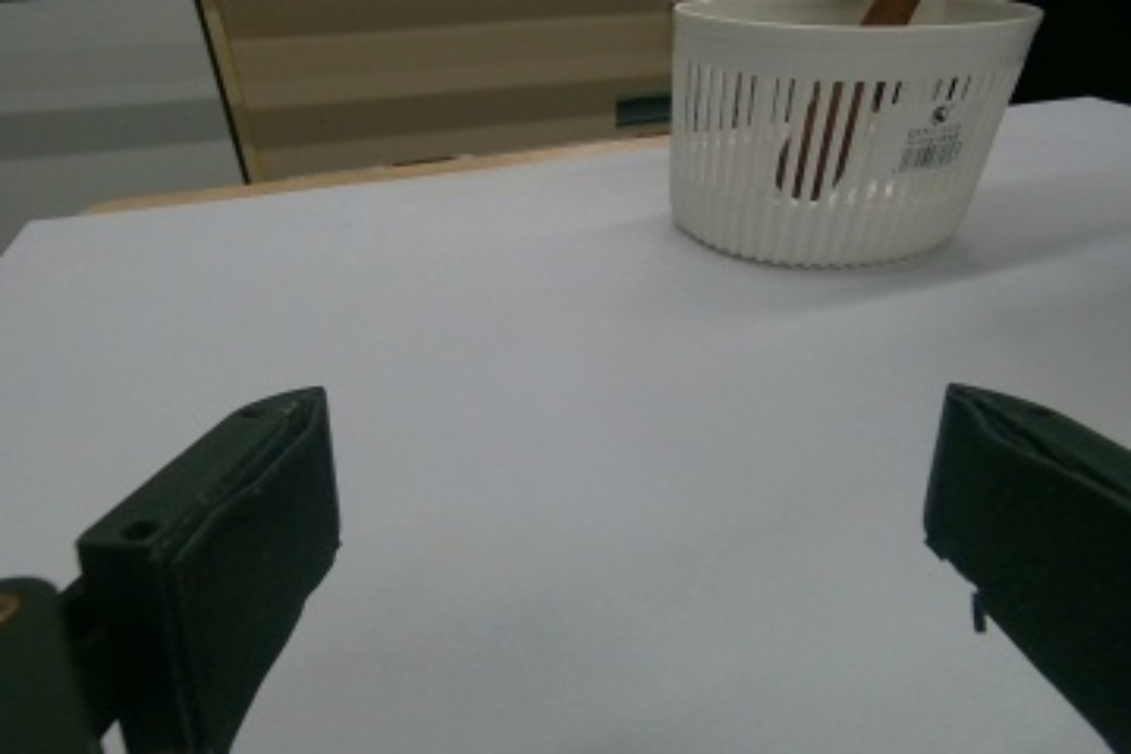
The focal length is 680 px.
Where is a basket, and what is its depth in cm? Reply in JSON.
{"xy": [849, 174], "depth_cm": 28.1}
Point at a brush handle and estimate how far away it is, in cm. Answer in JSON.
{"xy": [815, 142], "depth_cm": 27.6}
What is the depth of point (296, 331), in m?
0.273
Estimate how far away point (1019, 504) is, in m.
0.077
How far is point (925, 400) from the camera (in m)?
0.229
